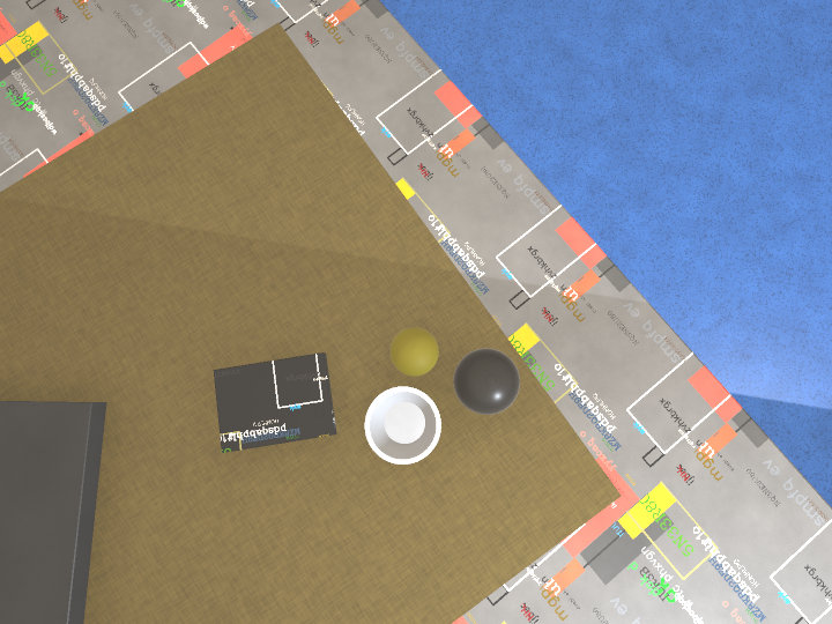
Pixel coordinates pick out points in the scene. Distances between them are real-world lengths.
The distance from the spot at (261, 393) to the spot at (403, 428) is 0.129 meters.
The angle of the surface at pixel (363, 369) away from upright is 90°.
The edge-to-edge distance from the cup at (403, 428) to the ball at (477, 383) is 0.024 meters.
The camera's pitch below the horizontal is 81°.
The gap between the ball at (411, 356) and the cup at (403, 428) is 0.015 meters.
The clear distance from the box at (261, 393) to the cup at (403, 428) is 0.037 meters.
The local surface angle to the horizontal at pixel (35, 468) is 0°.
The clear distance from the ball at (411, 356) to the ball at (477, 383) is 0.018 meters.
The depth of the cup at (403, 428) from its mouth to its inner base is 0.062 meters.
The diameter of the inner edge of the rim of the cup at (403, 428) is 0.052 meters.
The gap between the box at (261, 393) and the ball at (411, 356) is 0.059 meters.
